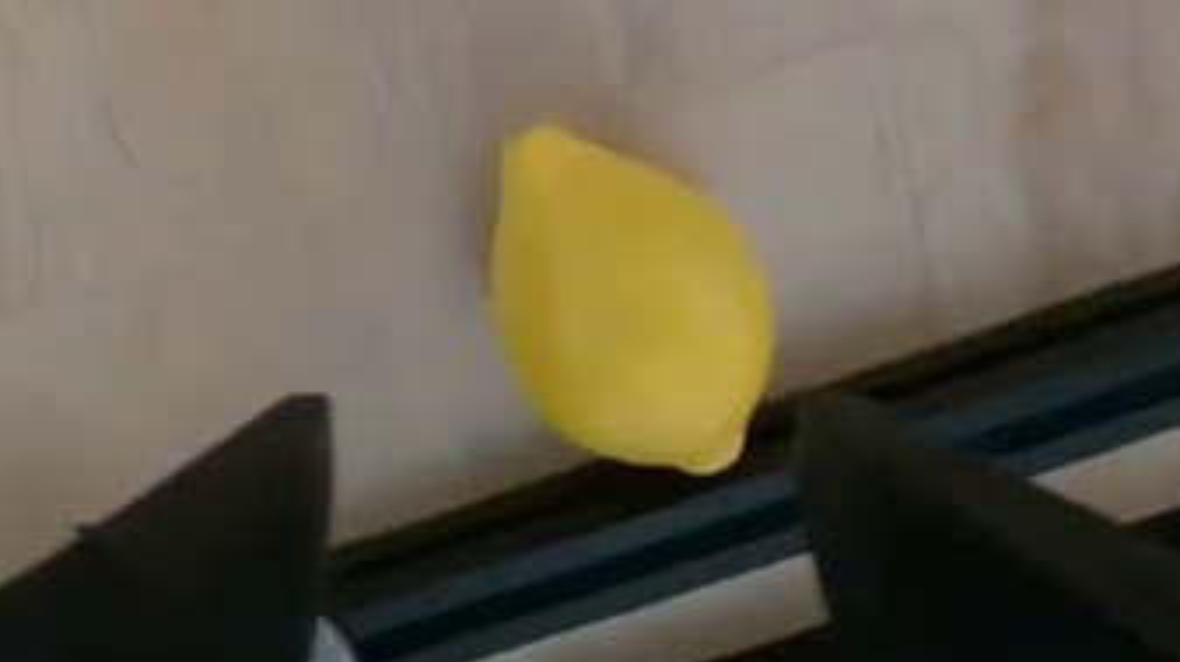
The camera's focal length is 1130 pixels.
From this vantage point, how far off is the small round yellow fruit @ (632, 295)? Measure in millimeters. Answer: Depth: 166 millimeters.
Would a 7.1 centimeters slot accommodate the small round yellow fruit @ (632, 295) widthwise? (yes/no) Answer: yes
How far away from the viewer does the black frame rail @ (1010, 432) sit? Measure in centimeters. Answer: It's about 19.9 centimeters away.
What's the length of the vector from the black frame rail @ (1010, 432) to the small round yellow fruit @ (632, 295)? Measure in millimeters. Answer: ~84 millimeters
